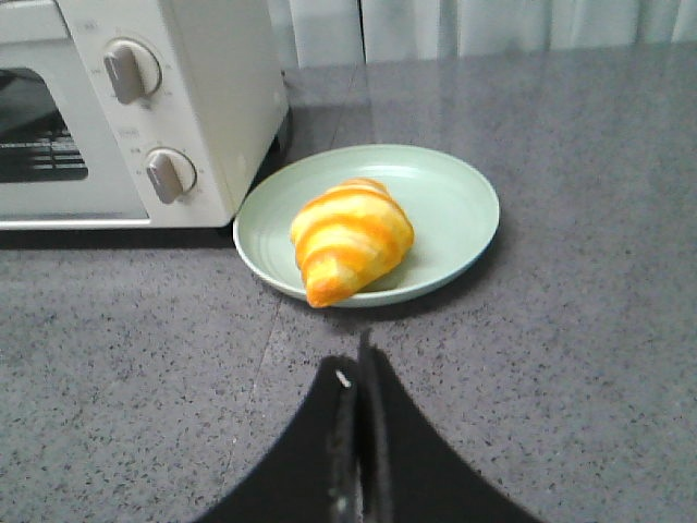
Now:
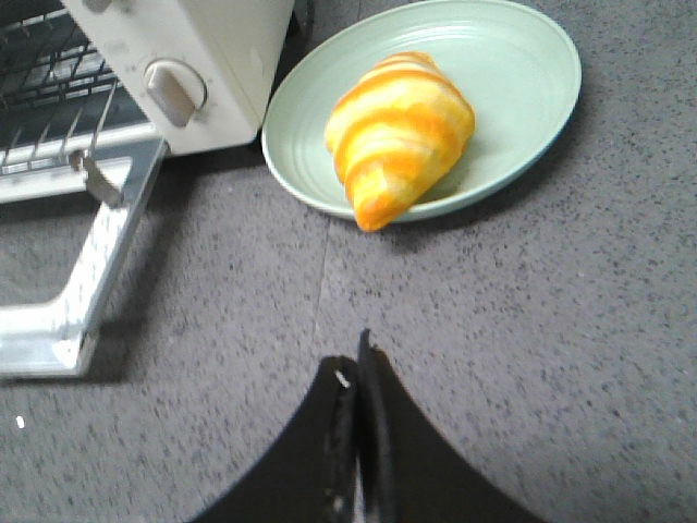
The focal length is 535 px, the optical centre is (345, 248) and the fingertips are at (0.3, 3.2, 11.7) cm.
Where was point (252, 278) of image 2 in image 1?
[201, 339]
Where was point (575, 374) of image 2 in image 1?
[471, 446]
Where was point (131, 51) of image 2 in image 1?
[140, 137]
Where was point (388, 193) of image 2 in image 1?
[337, 278]
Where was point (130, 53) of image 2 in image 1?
[138, 139]
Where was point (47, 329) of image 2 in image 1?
out of view
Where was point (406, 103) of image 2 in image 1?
[362, 213]
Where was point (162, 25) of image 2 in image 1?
[173, 123]
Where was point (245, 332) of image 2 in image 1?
[186, 384]
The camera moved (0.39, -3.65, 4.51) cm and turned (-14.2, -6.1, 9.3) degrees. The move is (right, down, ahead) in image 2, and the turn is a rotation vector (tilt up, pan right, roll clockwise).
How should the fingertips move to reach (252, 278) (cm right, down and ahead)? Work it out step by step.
Same point in image 1: (201, 339)
Lens distortion: small
Corrected for the turn = (201, 339) rotated by (14.2, 6.1, -9.3) degrees = (268, 222)
Disparity in y = 222 - 278 = -56 px
Pixels from centre = 222 - 248 = -26 px
Depth = (focal length * move down - pixels from centre * move ahead) / disparity = (535 * (-3.65) - (-26) * 4.51) / (-56) = (-1952.75 - (-117.26)) / (-56) = -1835.49 / (-56) = 32.8 cm
Right of the camera = (x - centre x) * depth / focal length = (252 - 345) * 32.8 / 535 = -5.7 cm
Down from the camera = (y - centre y) * depth / focal length = (278 - 248) * 32.8 / 535 = 1.8 cm
Offset = (right, down, depth) - fingertips = (-5.7, 1.8, 32.8) - (0.3, 3.2, 11.7) = (-6.0, -1.4, 21.1) cm
Between the fingers? no
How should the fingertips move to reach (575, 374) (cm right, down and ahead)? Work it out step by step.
Same point in image 1: (471, 446)
Lens distortion: small
Corrected for the turn = (471, 446) rotated by (14.2, 6.1, -9.3) degrees = (544, 283)
Disparity in y = 283 - 374 = -91 px
Pixels from centre = 283 - 248 = 35 px
Depth = (focal length * move down - pixels from centre * move ahead) / disparity = (535 * (-3.65) - 35 * 4.51) / (-91) = (-1952.75 - 157.85) / (-91) = -2110.6 / (-91) = 23.2 cm
Right of the camera = (x - centre x) * depth / focal length = (575 - 345) * 23.2 / 535 = 10.0 cm
Down from the camera = (y - centre y) * depth / focal length = (374 - 248) * 23.2 / 535 = 5.5 cm
Offset = (right, down, depth) - fingertips = (10.0, 5.5, 23.2) - (0.3, 3.2, 11.7) = (9.7, 2.3, 11.5) cm
Between the fingers? no
